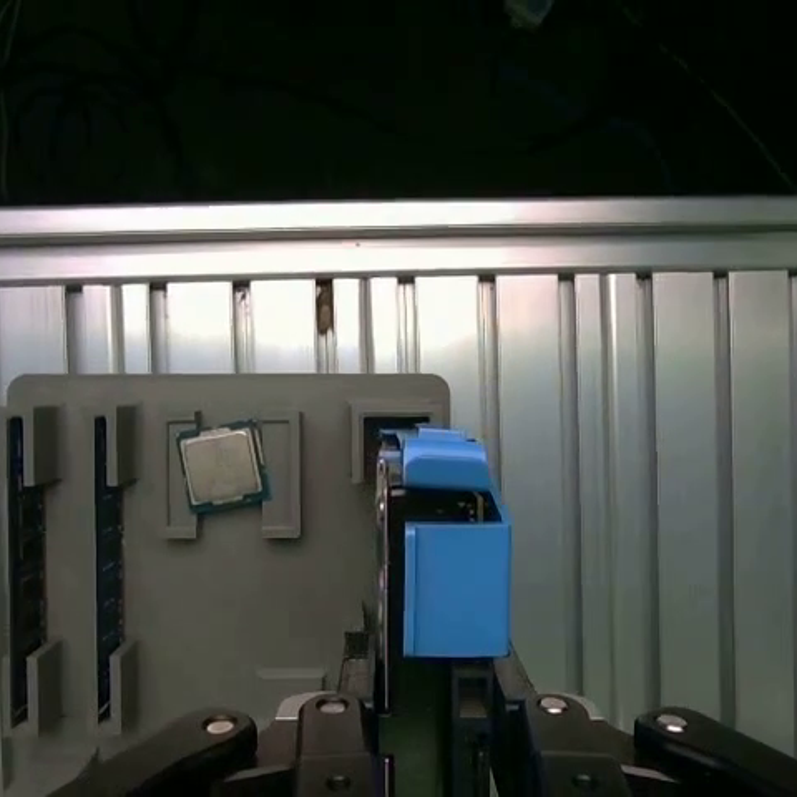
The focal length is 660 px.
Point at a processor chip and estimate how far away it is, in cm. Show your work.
Pixel: (223, 465)
Edge pixels: (184, 474), (261, 459)
Size in pixels = sqrt((261 - 184)^2 + (474 - 459)^2) = 78 px
Real size ≈ 3.6 cm
Depth = focal length * real size / size in pixels = 660 * 3.6 / 78 = 30.5 cm
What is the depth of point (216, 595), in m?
0.312
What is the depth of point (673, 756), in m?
0.103
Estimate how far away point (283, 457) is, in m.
0.304
